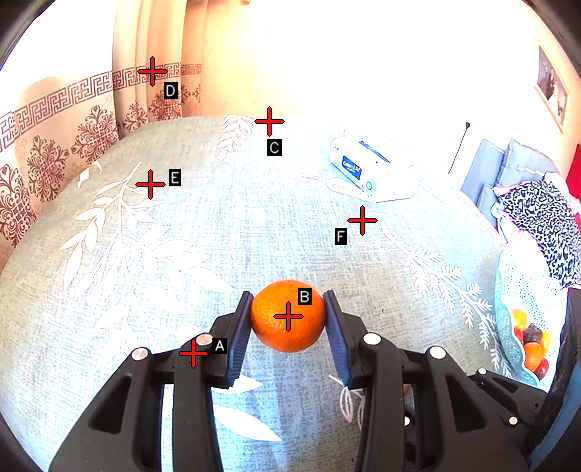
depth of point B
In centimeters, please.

Estimated at 9.8 centimeters.

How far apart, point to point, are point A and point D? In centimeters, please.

Close to 75.1 centimeters.

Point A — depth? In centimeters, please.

The depth is 6.8 centimeters.

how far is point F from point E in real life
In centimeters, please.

I'd say 27.8 centimeters.

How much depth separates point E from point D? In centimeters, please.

Something like 17.6 centimeters.

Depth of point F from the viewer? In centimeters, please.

That's 25.8 centimeters.

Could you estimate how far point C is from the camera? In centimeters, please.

Roughly 40.9 centimeters.

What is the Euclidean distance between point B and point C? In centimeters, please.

Around 41.8 centimeters.

